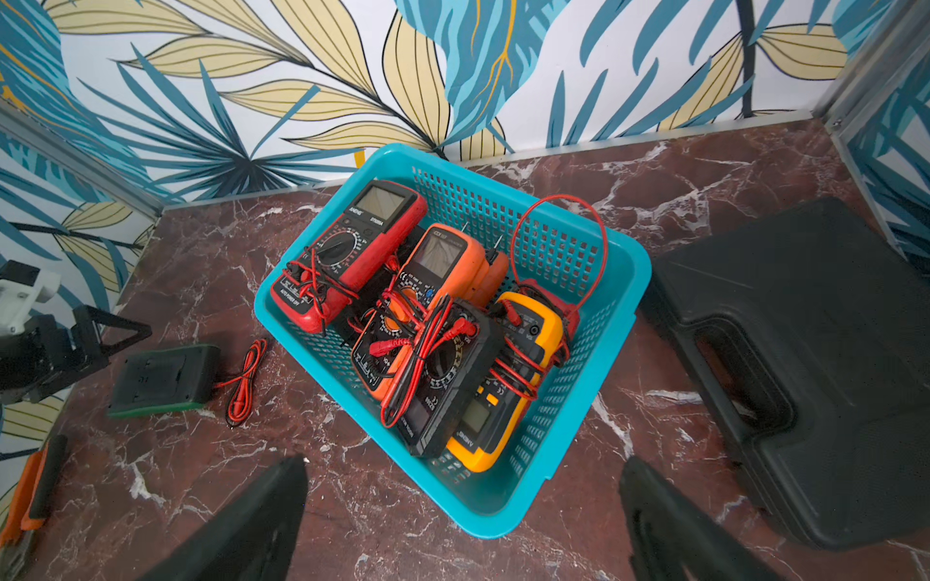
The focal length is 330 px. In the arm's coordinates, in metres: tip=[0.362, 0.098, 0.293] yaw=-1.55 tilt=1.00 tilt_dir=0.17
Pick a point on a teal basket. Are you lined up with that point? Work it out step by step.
Teal basket: at (486, 501)
Spot straight below the gripper: (513, 481)
Offset right in the picture ≈ -0.022 m
Offset up in the picture ≈ -0.013 m
Picture right, in the arm's axes = (cos(yaw), sin(yaw)) = (cos(-1.55), sin(-1.55)) = (0.021, -1.000)
Picture up, in the arm's axes = (-sin(yaw), cos(yaw)) = (1.000, 0.021)
Move = offset right * picture right + offset up * picture up = -0.022 * (0.021, -1.000) + (-0.013) * (1.000, 0.021) = (-0.013, 0.022) m
New position = tip + move = (0.362, 0.098) + (-0.013, 0.022) = (0.349, 0.120) m
Length of the move = sqrt((-0.013)^2 + 0.022^2) = 0.026 m
Lined up (within 0.02 m)? 0.026 >= 0.02, so no
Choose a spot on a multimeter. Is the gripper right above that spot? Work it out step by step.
Multimeter: at (321, 281)
Spot straight below the gripper: (513, 481)
Offset right in the picture ≈ -0.171 m
Offset up in the picture ≈ 0.161 m
Picture right, in the arm's axes = (cos(yaw), sin(yaw)) = (cos(-1.55), sin(-1.55)) = (0.021, -1.000)
Picture up, in the arm's axes = (-sin(yaw), cos(yaw)) = (1.000, 0.021)
Move = offset right * picture right + offset up * picture up = -0.171 * (0.021, -1.000) + 0.161 * (1.000, 0.021) = (0.157, 0.174) m
New position = tip + move = (0.362, 0.098) + (0.157, 0.174) = (0.519, 0.272) m
Length of the move = sqrt(0.157^2 + 0.174^2) = 0.234 m
Lined up (within 0.02 m)? 0.234 >= 0.02, so no
